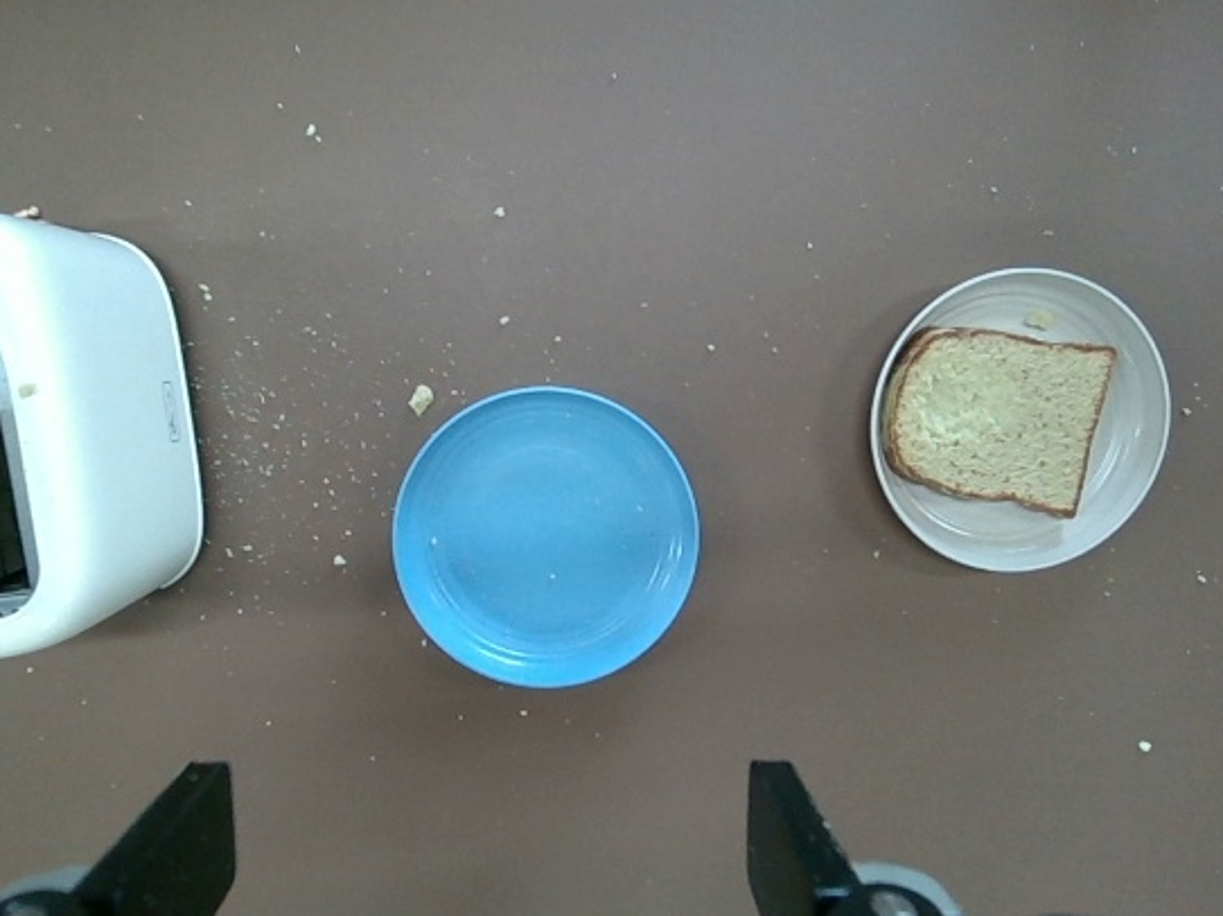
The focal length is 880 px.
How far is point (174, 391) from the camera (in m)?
0.542
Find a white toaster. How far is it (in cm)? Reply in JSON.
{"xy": [28, 332], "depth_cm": 41.0}
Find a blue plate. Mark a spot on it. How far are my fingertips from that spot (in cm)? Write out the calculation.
Where the fingertips would meet: at (494, 780), depth ~ 16.4 cm
Blue plate: at (544, 535), depth ~ 58.5 cm
Ahead = object depth - fingertip depth = 58.5 - 16.4 = 42.1 cm
Right of the fingertips ~ 0.8 cm
Down from the fingertips ~ -0.5 cm
Total distance = sqrt(ahead**2 + right**2 + down**2) = sqrt(42.1**2 + 0.8**2 + (-0.5)**2) = 42.1 cm
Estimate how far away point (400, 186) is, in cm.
56.4
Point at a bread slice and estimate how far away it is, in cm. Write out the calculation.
Location: (989, 411)
Edge pixels: (887, 390), (1092, 433)
Apparent size = sqrt((1092 - 887)**2 + (433 - 390)**2) = 209 px
Real size ~ 13.7 cm
Distance = focal length * real size / apparent size = 880 * 13.7 / 209 = 57.7 cm
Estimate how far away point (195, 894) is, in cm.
13.3
